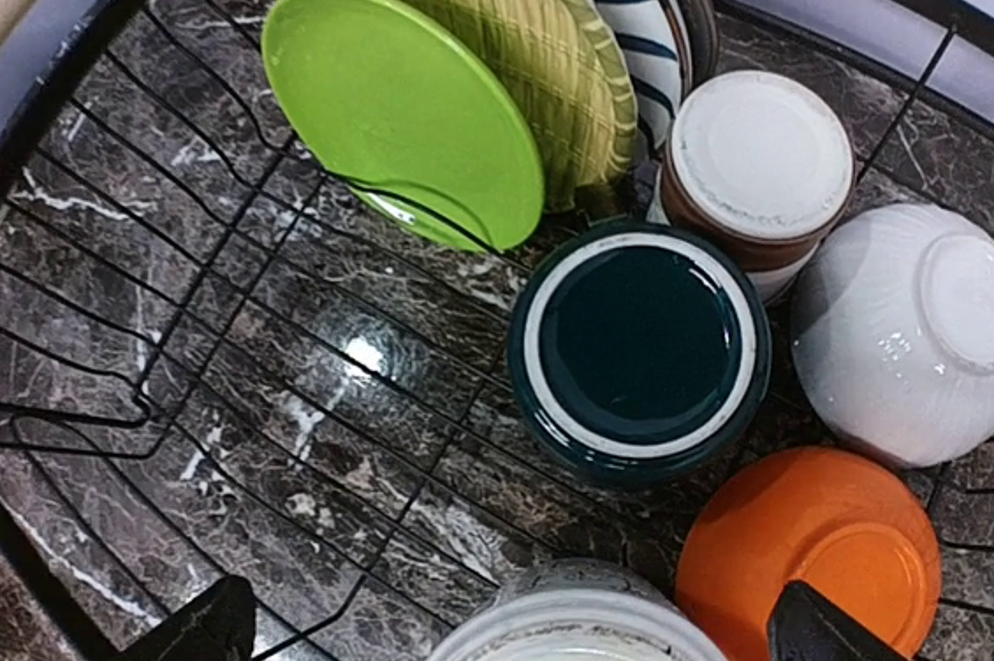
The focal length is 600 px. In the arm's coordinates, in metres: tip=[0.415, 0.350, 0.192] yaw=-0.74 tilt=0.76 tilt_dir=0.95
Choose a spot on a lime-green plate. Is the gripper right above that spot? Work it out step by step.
Lime-green plate: pixel (380, 92)
Spot straight below the gripper: (533, 591)
Error right in the picture ≈ -0.068 m
Error up in the picture ≈ 0.189 m
Picture right, in the arm's axes = (cos(yaw), sin(yaw)) = (cos(-0.74), sin(-0.74)) = (0.738, -0.674)
Picture up, in the arm's axes = (-sin(yaw), cos(yaw)) = (0.674, 0.738)
Move = error right * picture right + error up * picture up = -0.068 * (0.738, -0.674) + 0.189 * (0.674, 0.738) = (0.077, 0.185) m
Goal = tip + move = (0.415, 0.350) + (0.077, 0.185) = (0.492, 0.535) m
Length of the move = sqrt(0.077^2 + 0.185^2) = 0.200 m
Lined up (within 0.02 m)? 0.200 >= 0.02, so no
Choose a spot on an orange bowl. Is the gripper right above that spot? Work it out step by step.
Orange bowl: pixel (822, 517)
Spot straight below the gripper: (533, 591)
Error right in the picture ≈ 0.095 m
Error up in the picture ≈ 0.010 m
Picture right, in the arm's axes = (cos(yaw), sin(yaw)) = (cos(-0.74), sin(-0.74)) = (0.738, -0.674)
Picture up, in the arm's axes = (-sin(yaw), cos(yaw)) = (0.674, 0.738)
Move = error right * picture right + error up * picture up = 0.095 * (0.738, -0.674) + 0.010 * (0.674, 0.738) = (0.077, -0.057) m
Goal = tip + move = (0.415, 0.350) + (0.077, -0.057) = (0.492, 0.293) m
Length of the move = sqrt(0.077^2 + (-0.057)^2) = 0.096 m
Lined up (within 0.02 m)? 0.096 >= 0.02, so no
